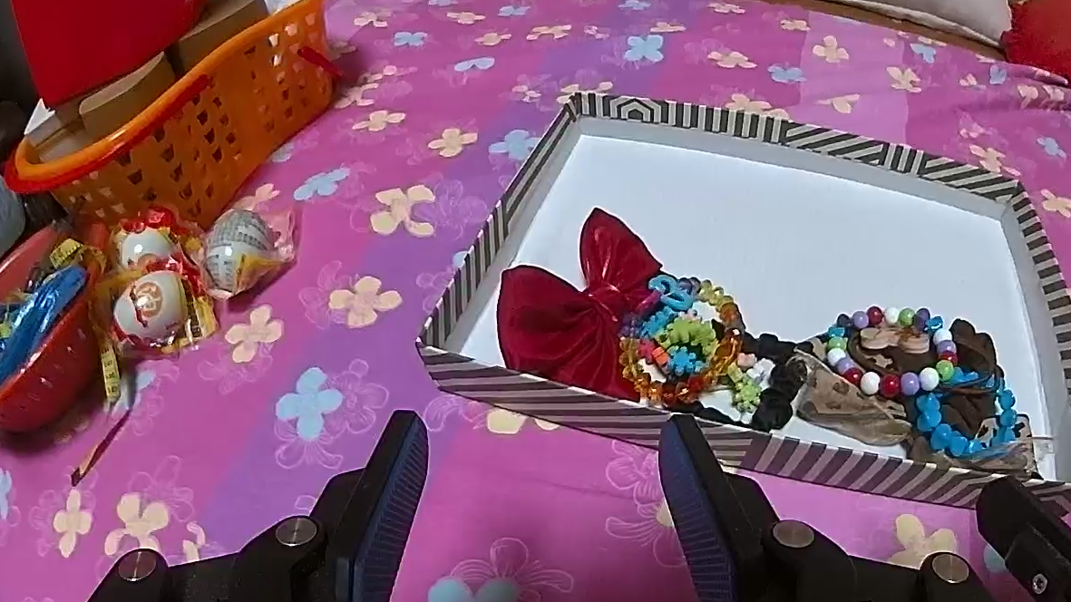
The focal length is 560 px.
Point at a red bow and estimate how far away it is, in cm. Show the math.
Location: (555, 329)
Opposite edges: (501, 283), (641, 308)
Apparent size = sqrt((641 - 501)**2 + (308 - 283)**2) = 142 px
True size ~ 6.7 cm
Depth = focal length * true size / apparent size = 560 * 6.7 / 142 = 26.4 cm
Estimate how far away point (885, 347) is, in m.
0.226
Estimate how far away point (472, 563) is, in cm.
20.4
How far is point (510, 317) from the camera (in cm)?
23.5
